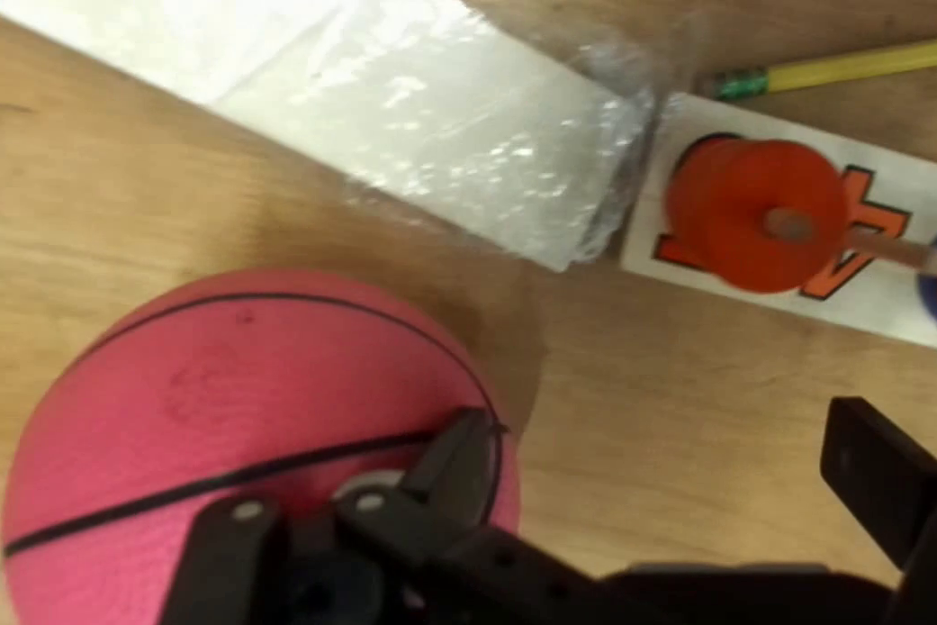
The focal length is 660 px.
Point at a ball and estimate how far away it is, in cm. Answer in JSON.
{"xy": [274, 384], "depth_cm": 13.1}
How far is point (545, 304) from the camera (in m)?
0.214
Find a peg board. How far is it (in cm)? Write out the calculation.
Pixel: (914, 194)
Opposite edges: (858, 329), (903, 155)
Apparent span = √((903 - 858)² + (329 - 155)²) = 180 px
True span ≈ 5.4 cm
Distance = focal length · true span / apparent span = 660 · 5.4 / 180 = 19.8 cm
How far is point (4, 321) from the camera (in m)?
0.213
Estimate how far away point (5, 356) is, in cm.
21.7
